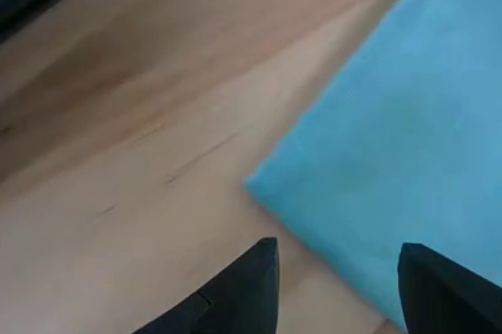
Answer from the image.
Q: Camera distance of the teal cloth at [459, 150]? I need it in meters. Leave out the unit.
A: 0.137
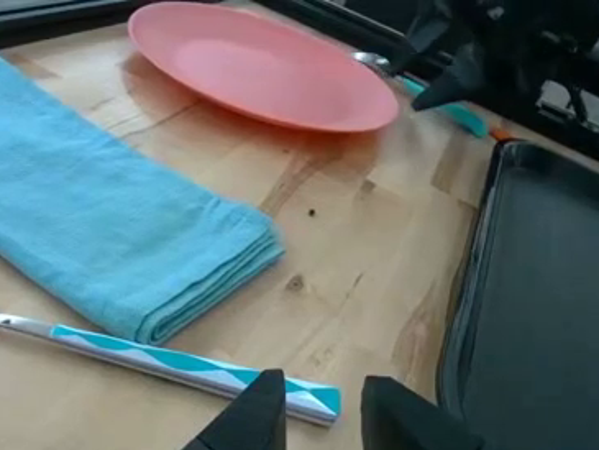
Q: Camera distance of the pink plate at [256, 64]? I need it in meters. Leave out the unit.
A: 0.388
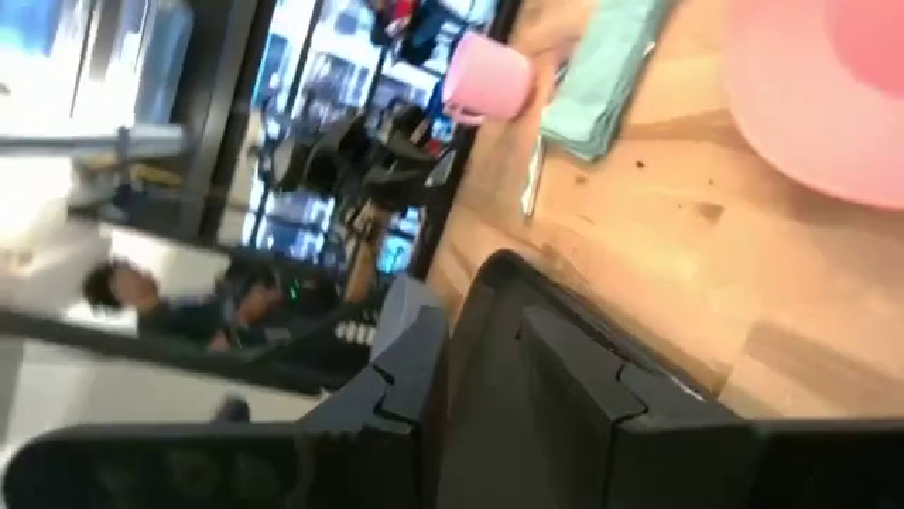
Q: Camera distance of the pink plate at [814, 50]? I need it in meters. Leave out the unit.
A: 0.213
